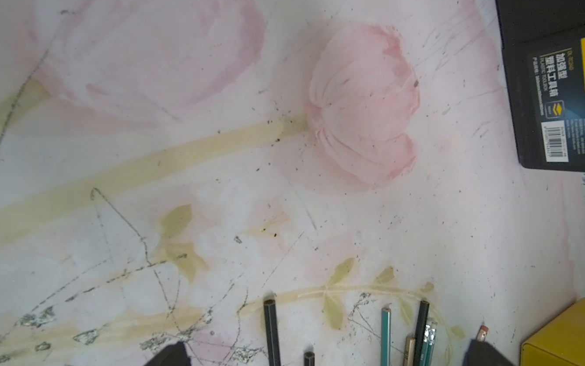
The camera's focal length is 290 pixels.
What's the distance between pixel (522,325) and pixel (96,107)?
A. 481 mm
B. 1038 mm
A

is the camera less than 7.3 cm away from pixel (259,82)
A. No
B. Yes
A

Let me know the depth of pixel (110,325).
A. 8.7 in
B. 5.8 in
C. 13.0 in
B

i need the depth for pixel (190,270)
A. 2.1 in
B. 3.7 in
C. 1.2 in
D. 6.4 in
D

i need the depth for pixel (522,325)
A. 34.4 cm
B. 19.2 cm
A

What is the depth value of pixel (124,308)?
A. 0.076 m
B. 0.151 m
B

